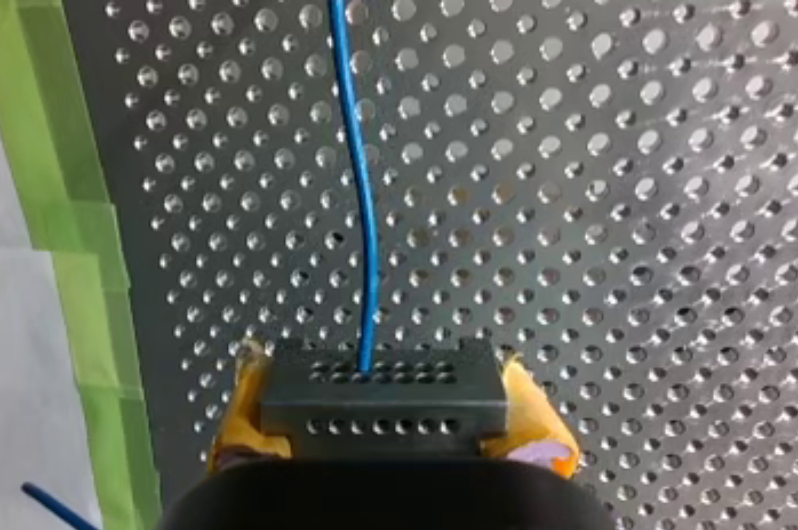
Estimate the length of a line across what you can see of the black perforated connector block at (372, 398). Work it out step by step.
Real size ≈ 4.1 cm
Endpoints: (261, 400), (503, 397)
Size in the image = √((503 − 261)² + (400 − 397)²) = 242 px
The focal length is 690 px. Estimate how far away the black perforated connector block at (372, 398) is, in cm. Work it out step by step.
Distance from the camera = focal length × real size / size in the image = 690 × 4.1 / 242 = 11.7 cm
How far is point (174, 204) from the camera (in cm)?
34.2
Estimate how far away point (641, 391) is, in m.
0.336
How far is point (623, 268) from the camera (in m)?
0.313
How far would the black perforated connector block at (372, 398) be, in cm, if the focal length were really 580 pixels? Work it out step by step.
Distance from the camera = focal length × real size / size in the image = 580 × 4.1 / 242 = 9.8 cm
